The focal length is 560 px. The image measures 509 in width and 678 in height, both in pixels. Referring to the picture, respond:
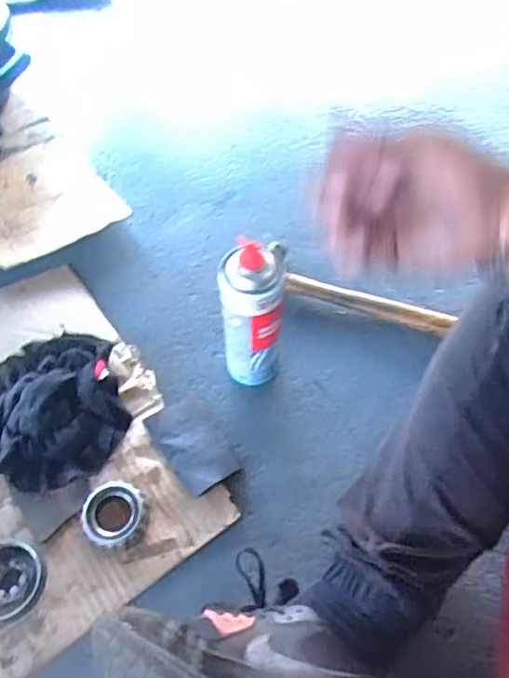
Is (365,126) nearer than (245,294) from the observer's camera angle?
No

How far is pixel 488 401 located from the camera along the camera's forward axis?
0.464 metres

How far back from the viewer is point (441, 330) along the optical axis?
711 mm

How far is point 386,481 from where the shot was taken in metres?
0.521

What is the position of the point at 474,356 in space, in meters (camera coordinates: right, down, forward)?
(0.191, 0.015, 0.487)

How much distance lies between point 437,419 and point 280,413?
0.769 ft

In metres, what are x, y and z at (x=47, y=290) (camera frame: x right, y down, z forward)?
(-0.285, -0.068, 0.765)

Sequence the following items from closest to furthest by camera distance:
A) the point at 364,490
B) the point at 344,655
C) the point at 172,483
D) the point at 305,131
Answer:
the point at 344,655 < the point at 364,490 < the point at 172,483 < the point at 305,131

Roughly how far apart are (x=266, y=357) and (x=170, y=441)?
0.148 meters

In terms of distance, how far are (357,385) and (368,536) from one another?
0.748 ft

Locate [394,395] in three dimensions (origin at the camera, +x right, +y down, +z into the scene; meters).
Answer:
(0.170, 0.068, 0.686)

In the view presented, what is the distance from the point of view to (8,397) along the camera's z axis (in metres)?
0.657

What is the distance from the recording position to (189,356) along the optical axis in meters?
0.724

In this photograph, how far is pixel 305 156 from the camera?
35.56 inches

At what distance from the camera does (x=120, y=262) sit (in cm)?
78.8

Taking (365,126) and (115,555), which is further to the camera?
(365,126)

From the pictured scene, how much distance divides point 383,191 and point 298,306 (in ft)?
1.429

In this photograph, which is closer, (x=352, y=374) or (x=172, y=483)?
(x=172, y=483)

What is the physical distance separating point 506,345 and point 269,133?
63.0cm

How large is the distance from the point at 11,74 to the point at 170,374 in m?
0.603

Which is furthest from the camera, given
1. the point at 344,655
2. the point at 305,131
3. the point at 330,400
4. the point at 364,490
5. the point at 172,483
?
the point at 305,131

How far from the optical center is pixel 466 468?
48.0cm

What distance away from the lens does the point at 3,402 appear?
0.661 metres
